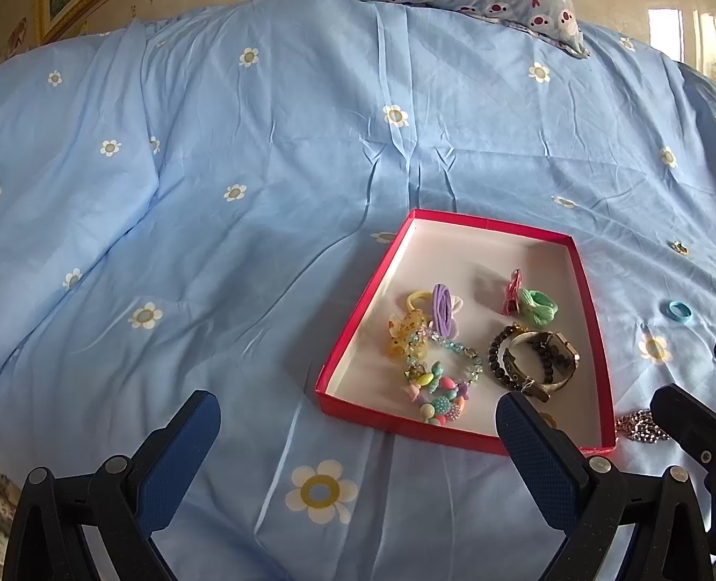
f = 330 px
[request] From the camera, how far is the spot at pixel (515,509)? Give it in inches. Tell me briefly.
[reply] Looks like 6 inches.
[request] Give me the depth of the spot at pixel (606,495). Give it in inches. Tell me briefly.
[reply] Somewhere near 2 inches.
[request] Is the spot at pixel (234,234) more than 30 inches from where the picture was taken? Reply YES or NO.
[reply] NO
[request] What's the extra depth of the spot at pixel (134,132) beyond the spot at pixel (402,343)? Give it in inches. Answer in a sentence.
[reply] The spot at pixel (134,132) is 13 inches farther back.
[request] What is the depth value of the spot at pixel (514,230)? Give it in inches. Answer in a sentence.
[reply] It's about 15 inches away.
